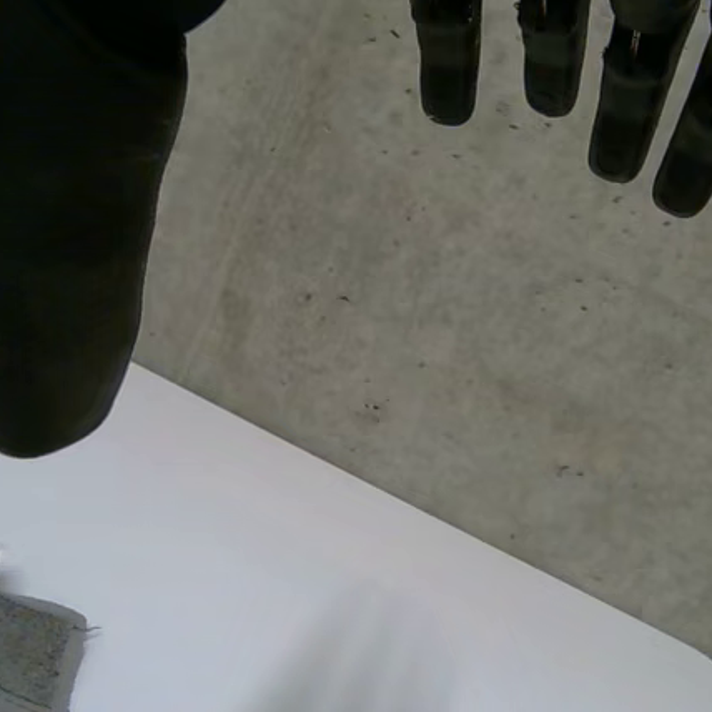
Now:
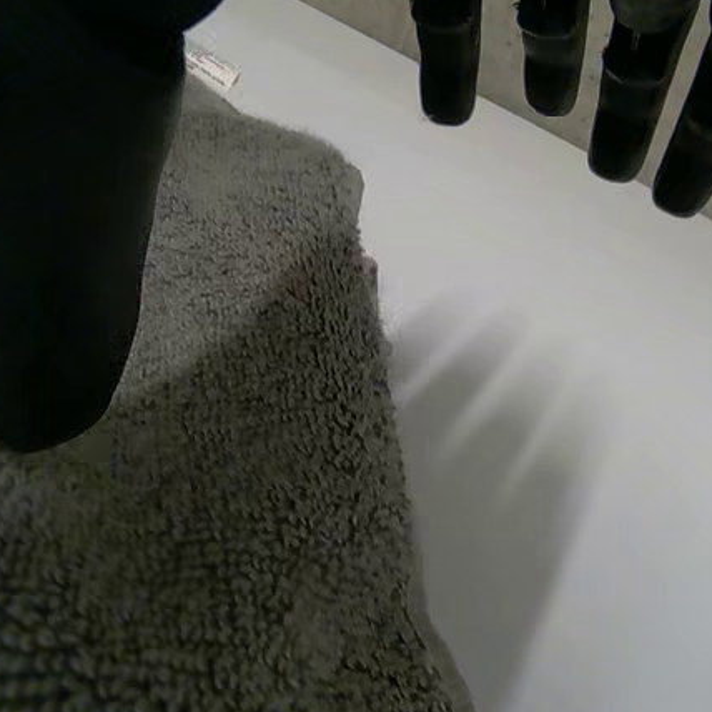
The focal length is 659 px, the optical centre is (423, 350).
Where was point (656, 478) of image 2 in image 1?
out of view
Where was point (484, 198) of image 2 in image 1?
[250, 577]
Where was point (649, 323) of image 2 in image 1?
[406, 704]
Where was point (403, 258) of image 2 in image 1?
[156, 696]
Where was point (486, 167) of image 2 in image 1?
[255, 530]
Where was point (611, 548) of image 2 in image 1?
out of view
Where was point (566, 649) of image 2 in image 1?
out of view
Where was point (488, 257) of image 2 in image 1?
[248, 663]
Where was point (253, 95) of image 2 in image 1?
[11, 491]
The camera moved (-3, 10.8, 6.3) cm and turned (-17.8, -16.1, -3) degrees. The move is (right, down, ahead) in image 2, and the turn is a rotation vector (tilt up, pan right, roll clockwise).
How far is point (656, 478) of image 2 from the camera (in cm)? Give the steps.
In image 1: out of view, so can't triangulate
Depth by eye ≈ 28.7 cm
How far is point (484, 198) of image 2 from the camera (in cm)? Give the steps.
In image 1: (250, 577)
Lens distortion: small
Corrected for the turn = (250, 577) rotated by (17.8, 16.1, 3) degrees = (439, 355)
Shift in y = 355 - 198 = 157 px
Pixels from centre = 355 - 350 = 5 px
Depth = (focal length * move down - pixels from centre * move ahead) / shift = (659 * 10.8 - 5 * 6.3) / 157 = (7117.2 - 31.5) / 157 = 7085.7 / 157 = 45.1 cm
